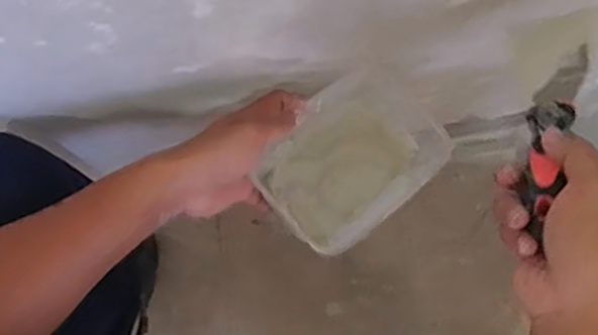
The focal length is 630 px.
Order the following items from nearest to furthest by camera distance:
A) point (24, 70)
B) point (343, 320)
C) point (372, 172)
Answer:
point (24, 70) → point (372, 172) → point (343, 320)

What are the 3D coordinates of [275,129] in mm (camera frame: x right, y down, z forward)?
(-20, -31, 524)

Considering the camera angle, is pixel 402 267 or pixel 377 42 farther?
pixel 402 267

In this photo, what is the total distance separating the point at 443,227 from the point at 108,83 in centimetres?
66.1

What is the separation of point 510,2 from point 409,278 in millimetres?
604

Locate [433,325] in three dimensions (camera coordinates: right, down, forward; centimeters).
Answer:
(21.7, 25.4, 101.6)

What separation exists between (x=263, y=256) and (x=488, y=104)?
0.448 metres

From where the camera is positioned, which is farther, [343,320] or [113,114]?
[343,320]

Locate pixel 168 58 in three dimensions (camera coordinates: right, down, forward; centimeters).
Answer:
(-10.7, -9.0, 51.8)

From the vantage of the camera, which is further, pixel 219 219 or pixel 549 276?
pixel 219 219

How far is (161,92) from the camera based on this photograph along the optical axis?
0.584 meters

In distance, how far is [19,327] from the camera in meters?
0.448

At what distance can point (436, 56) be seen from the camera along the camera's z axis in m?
0.607

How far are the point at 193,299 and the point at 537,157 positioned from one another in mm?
739

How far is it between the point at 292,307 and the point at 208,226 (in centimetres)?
19.3

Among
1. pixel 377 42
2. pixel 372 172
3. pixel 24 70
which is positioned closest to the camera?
pixel 24 70

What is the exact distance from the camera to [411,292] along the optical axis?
3.373 ft

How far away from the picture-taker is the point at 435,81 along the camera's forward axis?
700 mm

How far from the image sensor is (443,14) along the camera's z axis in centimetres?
52.6

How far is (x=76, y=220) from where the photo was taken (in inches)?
18.76

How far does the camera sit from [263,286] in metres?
1.053

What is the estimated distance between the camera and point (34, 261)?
458 mm

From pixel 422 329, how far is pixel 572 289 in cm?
67.6
